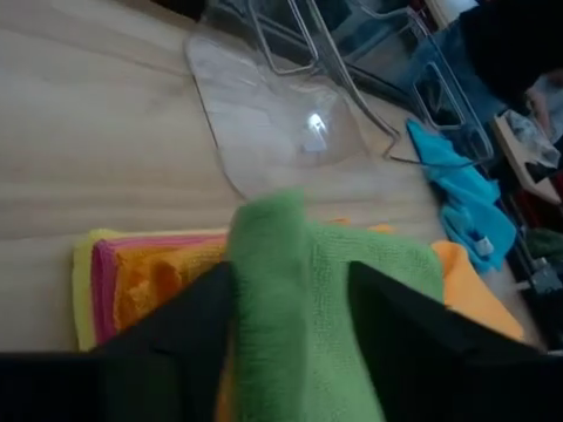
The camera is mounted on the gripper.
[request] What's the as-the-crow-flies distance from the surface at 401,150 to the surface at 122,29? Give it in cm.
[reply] About 34.5 centimetres
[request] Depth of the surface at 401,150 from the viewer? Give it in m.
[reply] About 0.468 metres
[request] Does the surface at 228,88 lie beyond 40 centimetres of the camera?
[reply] No
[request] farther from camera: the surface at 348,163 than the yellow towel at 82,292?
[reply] Yes
